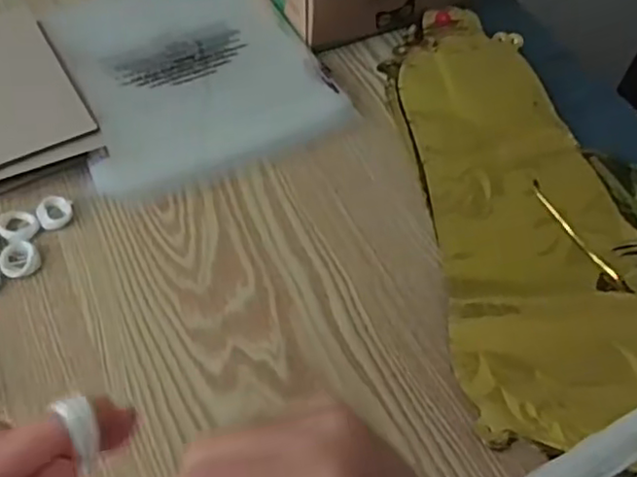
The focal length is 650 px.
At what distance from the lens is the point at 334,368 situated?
16.54 inches

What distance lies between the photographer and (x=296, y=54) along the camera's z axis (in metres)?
0.57

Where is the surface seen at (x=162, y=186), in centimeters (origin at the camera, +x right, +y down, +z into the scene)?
(-11.8, -4.0, 49.5)

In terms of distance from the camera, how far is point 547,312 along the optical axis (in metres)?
0.45

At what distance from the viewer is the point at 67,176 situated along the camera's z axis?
19.28 inches

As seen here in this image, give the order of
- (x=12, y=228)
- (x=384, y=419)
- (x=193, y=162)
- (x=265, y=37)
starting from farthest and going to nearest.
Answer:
(x=265, y=37)
(x=193, y=162)
(x=12, y=228)
(x=384, y=419)

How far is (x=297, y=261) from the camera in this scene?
0.46m

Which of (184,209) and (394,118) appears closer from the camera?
(184,209)

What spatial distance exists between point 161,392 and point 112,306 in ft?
0.24

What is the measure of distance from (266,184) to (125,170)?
4.29 inches

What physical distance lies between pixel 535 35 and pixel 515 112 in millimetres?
188

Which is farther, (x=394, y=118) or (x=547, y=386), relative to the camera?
(x=394, y=118)

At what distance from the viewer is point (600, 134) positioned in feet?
2.10

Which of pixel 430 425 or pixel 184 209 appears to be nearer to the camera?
pixel 430 425

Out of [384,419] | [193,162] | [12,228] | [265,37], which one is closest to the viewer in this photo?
[384,419]

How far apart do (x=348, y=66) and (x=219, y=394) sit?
315mm

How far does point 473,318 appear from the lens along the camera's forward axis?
0.44m

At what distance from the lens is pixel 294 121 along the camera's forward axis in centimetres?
53.0

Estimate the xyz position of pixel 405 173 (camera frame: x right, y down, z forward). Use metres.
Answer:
(0.068, -0.052, 0.513)

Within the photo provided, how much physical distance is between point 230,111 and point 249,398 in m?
0.24

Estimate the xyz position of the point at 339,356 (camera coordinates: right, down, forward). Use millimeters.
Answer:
(14, 76, 426)

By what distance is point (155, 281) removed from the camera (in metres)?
0.45

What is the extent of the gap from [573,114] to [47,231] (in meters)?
0.52
